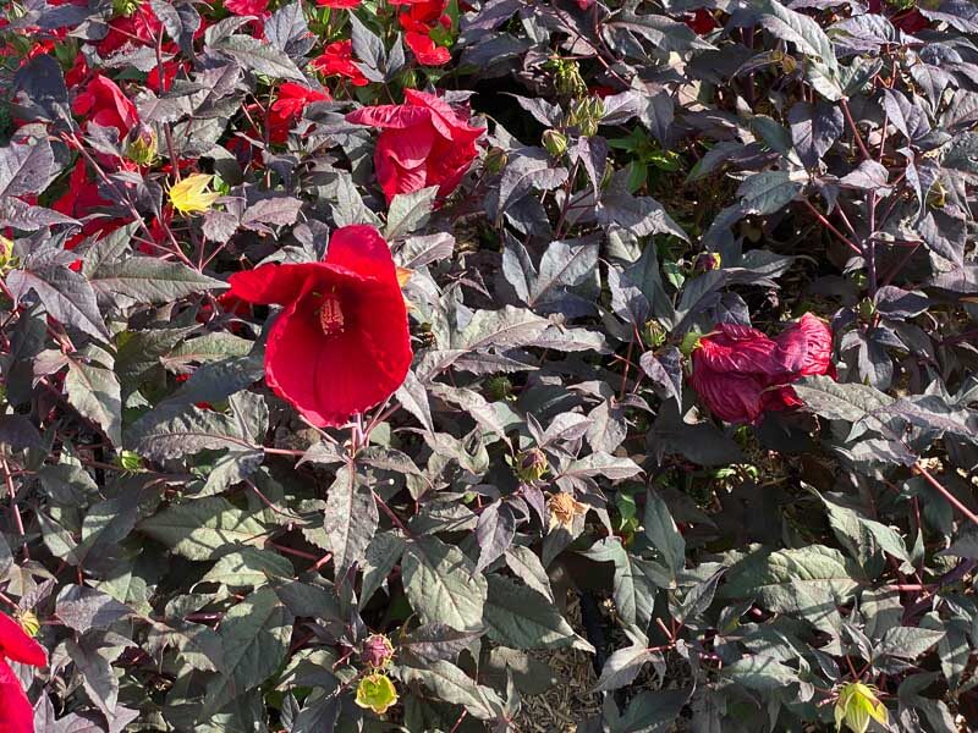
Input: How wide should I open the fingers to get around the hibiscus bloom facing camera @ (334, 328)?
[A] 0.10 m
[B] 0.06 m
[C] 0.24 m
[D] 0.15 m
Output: D
